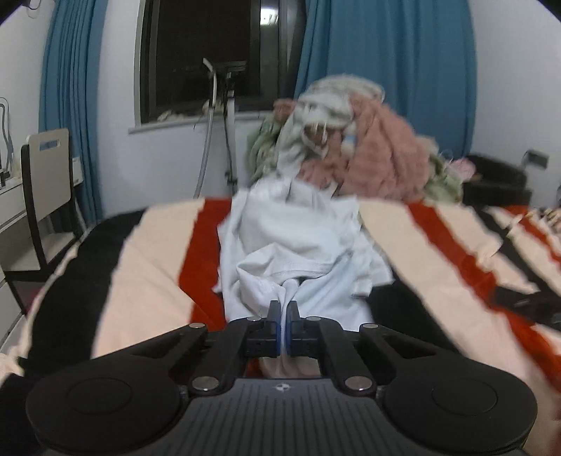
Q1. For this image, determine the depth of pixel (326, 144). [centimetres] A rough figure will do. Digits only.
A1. 101

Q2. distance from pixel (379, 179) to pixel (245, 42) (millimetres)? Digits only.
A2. 1196

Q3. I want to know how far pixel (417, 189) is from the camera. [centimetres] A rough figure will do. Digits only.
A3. 103

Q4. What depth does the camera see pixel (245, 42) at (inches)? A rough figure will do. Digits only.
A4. 49

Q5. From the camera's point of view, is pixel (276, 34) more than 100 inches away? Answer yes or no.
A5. No.

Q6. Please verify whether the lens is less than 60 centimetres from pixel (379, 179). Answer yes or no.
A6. No.

